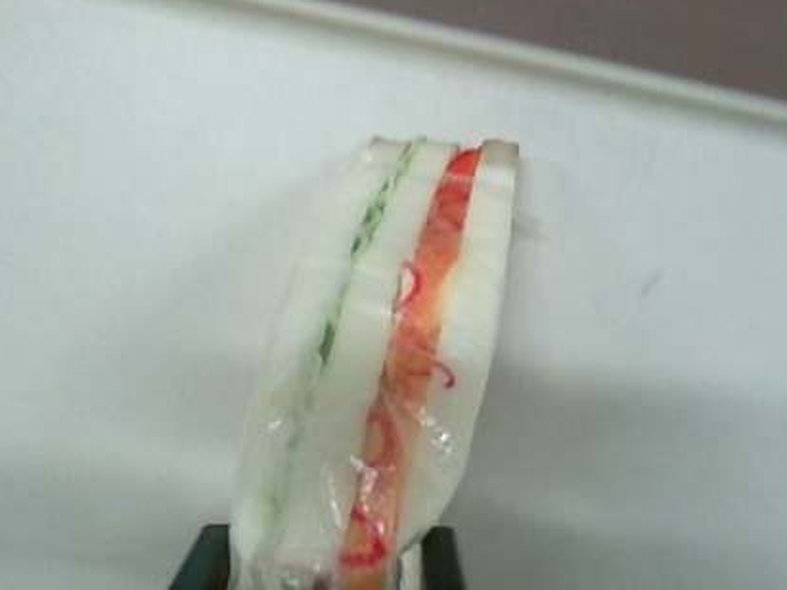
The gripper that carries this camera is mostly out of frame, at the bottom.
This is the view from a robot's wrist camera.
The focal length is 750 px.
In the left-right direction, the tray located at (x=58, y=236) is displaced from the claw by 9.0 cm left.
